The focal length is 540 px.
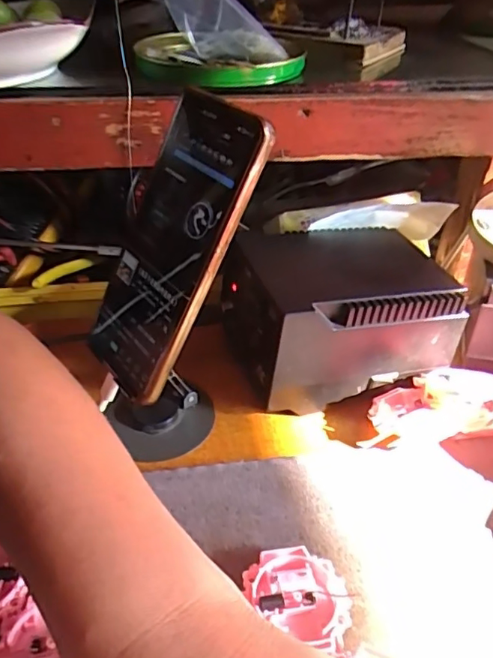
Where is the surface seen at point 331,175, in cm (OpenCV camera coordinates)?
(10.2, -18.4, 66.5)

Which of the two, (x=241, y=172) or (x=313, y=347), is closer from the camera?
(x=241, y=172)

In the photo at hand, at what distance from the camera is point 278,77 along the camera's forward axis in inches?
15.69

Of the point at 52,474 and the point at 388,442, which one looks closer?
the point at 52,474

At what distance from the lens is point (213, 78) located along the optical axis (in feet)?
1.226

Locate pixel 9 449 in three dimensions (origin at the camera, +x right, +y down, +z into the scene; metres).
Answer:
(-0.093, 0.048, 0.209)

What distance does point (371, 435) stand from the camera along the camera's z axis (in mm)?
367

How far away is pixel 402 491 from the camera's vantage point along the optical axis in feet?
1.070

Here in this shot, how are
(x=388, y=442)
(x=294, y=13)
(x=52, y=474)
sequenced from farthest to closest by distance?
(x=294, y=13) > (x=388, y=442) > (x=52, y=474)

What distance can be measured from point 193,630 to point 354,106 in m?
0.368

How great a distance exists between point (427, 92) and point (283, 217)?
0.467 ft

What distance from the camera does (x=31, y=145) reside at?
1.254 feet

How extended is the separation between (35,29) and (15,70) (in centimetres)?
4.5

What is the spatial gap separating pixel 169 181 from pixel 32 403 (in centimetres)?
14.5

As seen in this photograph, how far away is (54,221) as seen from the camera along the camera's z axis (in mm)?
542

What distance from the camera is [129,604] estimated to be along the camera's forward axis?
0.168 metres

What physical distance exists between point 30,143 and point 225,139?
18.0cm

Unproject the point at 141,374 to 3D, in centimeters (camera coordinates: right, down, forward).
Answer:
(-6.0, 2.6, 30.6)

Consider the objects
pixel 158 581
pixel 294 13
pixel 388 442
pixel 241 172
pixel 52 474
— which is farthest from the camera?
pixel 294 13

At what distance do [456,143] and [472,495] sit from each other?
0.277 meters

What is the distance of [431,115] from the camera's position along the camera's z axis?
16.70 inches

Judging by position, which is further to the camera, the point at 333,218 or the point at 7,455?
the point at 333,218

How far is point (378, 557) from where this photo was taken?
29.2 centimetres
